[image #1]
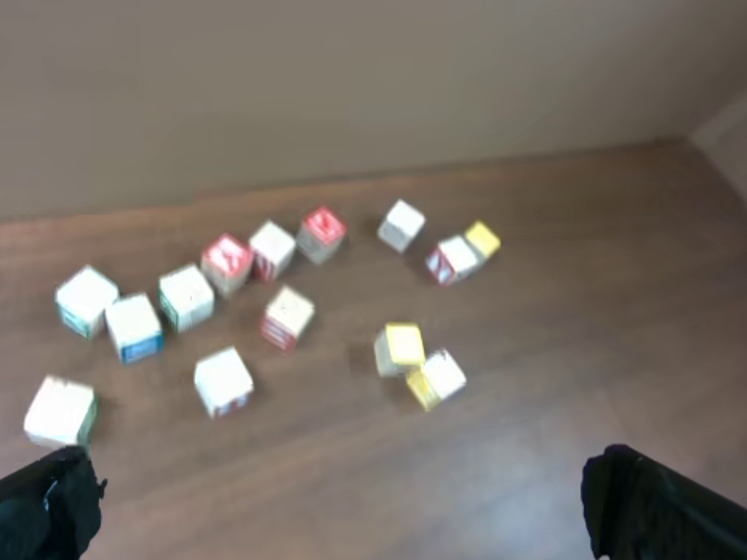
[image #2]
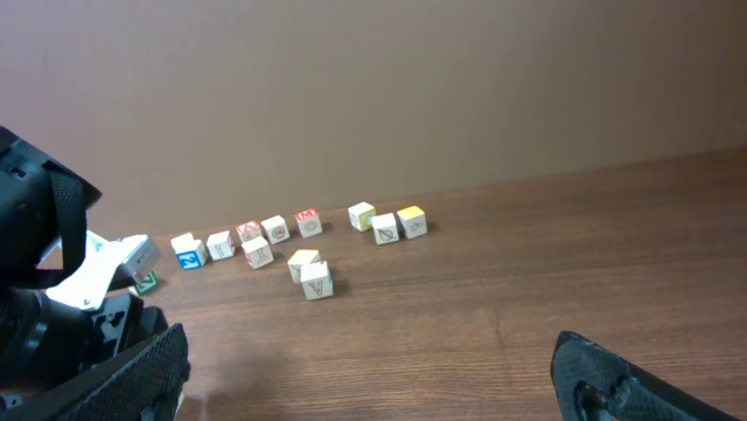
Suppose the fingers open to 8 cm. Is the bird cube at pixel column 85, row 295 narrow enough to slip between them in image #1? yep
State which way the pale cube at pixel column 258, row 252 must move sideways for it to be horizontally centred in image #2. right
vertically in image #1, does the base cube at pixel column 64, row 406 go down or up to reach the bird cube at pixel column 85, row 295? up
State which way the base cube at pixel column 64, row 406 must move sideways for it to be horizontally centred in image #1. right
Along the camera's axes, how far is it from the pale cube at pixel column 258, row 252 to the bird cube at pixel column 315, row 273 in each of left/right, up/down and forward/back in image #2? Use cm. right 8.9; down 1.4; back 8.5
